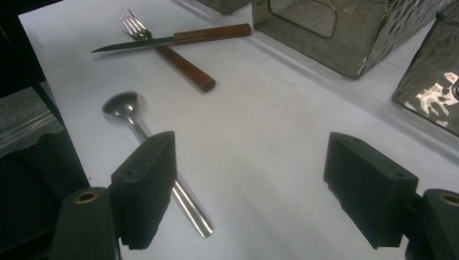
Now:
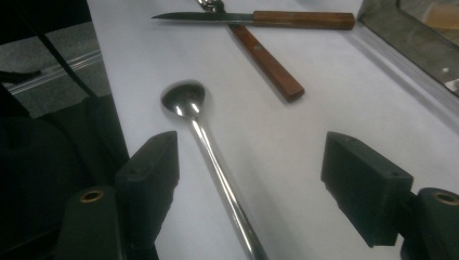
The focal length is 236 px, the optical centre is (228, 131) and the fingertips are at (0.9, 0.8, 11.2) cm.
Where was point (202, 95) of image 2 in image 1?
[135, 98]
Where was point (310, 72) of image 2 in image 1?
[220, 68]
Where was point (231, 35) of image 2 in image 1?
[158, 54]
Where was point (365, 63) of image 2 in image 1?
[261, 55]
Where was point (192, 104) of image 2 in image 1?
[127, 105]
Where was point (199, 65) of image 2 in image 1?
[134, 79]
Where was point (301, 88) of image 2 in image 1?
[211, 79]
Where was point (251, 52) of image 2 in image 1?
[174, 63]
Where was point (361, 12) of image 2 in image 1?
[254, 22]
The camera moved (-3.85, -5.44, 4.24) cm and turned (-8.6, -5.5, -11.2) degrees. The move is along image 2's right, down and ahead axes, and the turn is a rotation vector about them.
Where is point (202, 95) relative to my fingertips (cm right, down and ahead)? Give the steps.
Match in image 1: (135, 98)
Lens distortion: small
Without the rotation = (135, 98) rotated by (8.6, 5.5, 11.2) degrees = (169, 47)
Parallax in y = 47 - 95 = -48 px
Pixels from centre = 47 - 131 = -84 px
Depth = (focal length · move down - pixels from centre · move ahead) / parallax = (236 · (-5.44) - (-84) · 4.24) / (-48) = (-1283.84 - (-356.16)) / (-48) = -927.68 / (-48) = 19.3 cm
Right of the camera = (x - centre x) · depth / focal length = (202 - 228) · 19.3 / 236 = -2.1 cm
Down from the camera = (y - centre y) · depth / focal length = (95 - 131) · 19.3 / 236 = -2.9 cm
From the fingertips = (right, down, depth) - fingertips = (-2.1, -2.9, 19.3) - (0.9, 0.8, 11.2) = (-3.0, -3.7, 8.1) cm
Would closing now pinch that exact spot? no
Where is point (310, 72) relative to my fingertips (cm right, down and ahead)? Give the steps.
Match in image 1: (220, 68)
Lens distortion: small
Without the rotation = (220, 68) rotated by (8.6, 5.5, 11.2) degrees = (259, 30)
Parallax in x = 259 - 310 = -51 px
Pixels from centre = 259 - 228 = 31 px
Depth = (focal length · move right - pixels from centre · move ahead) / parallax = (236 · (-3.85) - 31 · 4.24) / (-51) = (-908.6 - 131.44) / (-51) = -1040.04 / (-51) = 20.4 cm
Right of the camera = (x - centre x) · depth / focal length = (310 - 228) · 20.4 / 236 = 7.1 cm
Down from the camera = (y - centre y) · depth / focal length = (72 - 131) · 20.4 / 236 = -5.1 cm
From the fingertips = (right, down, depth) - fingertips = (7.1, -5.1, 20.4) - (0.9, 0.8, 11.2) = (6.2, -5.9, 9.2) cm
Would closing now pinch that exact spot? no
